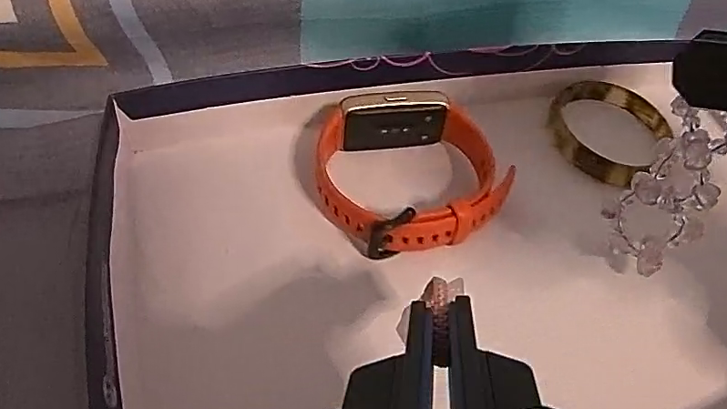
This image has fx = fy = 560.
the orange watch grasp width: 6.7 cm
